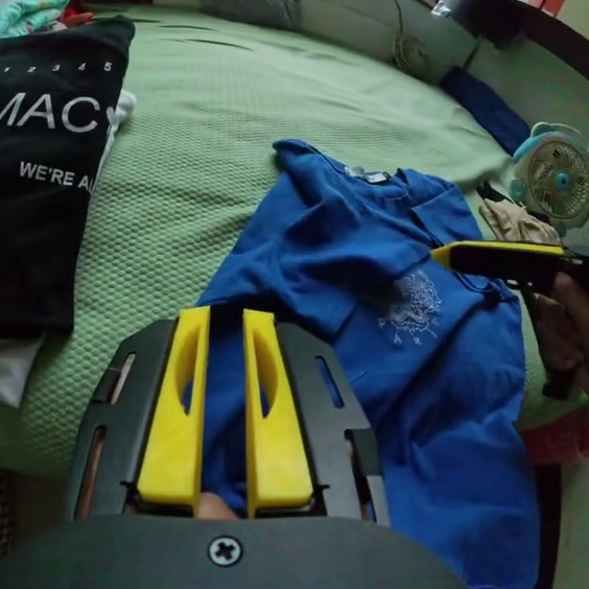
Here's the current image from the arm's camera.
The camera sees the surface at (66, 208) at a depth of 7.1 inches.
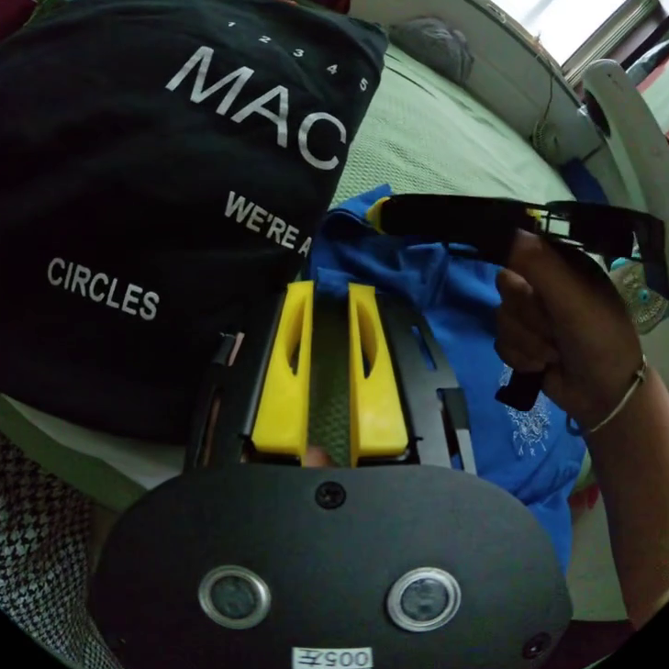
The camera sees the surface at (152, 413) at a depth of 4.2 inches.
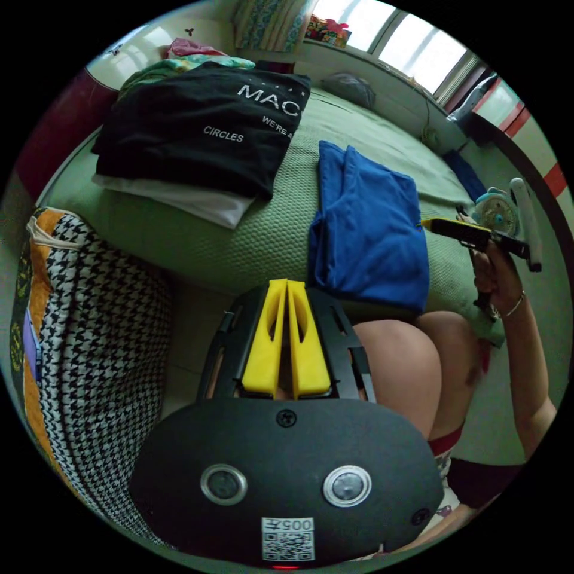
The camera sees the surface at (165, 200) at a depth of 7.0 inches.
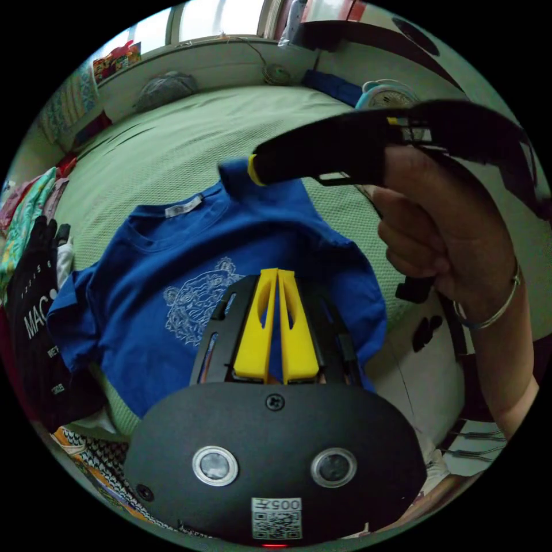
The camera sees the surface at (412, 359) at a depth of 29.4 inches.
